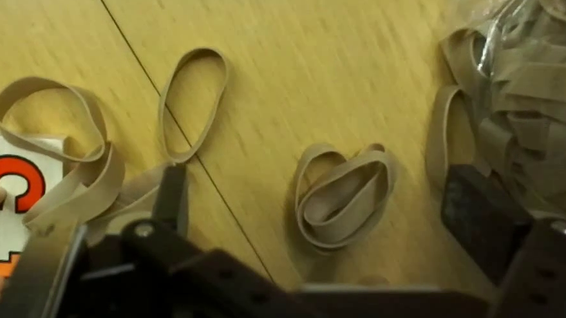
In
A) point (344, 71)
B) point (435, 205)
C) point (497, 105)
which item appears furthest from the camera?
point (435, 205)

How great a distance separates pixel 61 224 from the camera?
0.114 metres

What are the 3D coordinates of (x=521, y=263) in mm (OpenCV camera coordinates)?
(47, 21, 101)

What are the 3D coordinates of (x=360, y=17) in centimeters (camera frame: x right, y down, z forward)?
(3.5, -6.4, 21.6)

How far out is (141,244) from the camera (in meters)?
0.106

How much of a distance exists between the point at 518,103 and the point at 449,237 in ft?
0.283

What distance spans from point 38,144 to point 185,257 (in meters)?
0.128

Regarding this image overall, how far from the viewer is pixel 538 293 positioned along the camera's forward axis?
0.091 metres

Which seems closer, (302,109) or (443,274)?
(302,109)

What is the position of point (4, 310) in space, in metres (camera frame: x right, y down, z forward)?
(-0.051, 0.028, 0.084)

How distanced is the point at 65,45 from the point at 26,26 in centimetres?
1.8

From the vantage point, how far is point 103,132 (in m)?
0.205

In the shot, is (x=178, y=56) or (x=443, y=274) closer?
(x=178, y=56)

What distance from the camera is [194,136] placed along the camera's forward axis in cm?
21.6

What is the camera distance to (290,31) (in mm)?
212

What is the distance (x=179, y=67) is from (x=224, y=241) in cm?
8.6

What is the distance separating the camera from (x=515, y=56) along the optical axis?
0.193 m

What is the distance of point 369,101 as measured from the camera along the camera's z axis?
0.742 feet

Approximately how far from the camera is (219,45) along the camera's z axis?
20.8 cm

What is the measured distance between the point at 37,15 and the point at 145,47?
48mm

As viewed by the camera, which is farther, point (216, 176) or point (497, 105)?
point (216, 176)

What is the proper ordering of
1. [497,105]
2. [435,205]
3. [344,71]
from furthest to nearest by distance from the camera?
[435,205]
[344,71]
[497,105]

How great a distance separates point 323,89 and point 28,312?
0.164m
